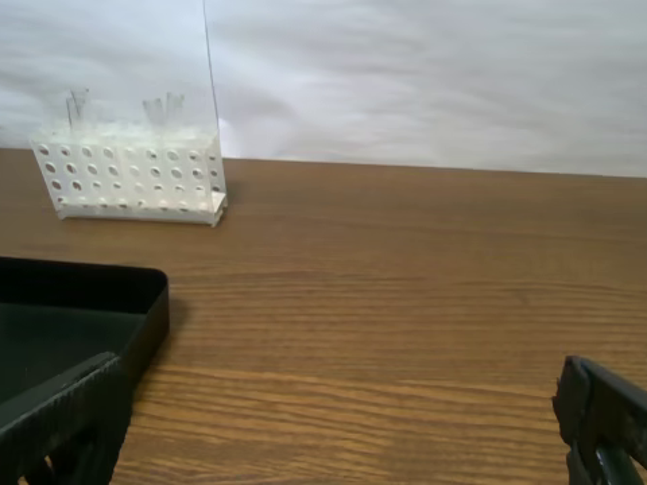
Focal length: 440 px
The black tray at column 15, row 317, left or right of the fingertips, and how much (centimeters)?

26.4 to the left

How far forward, along the gripper's axis, is the black tray from the tips of the jaws (centimeters)? Digits only.

20.2

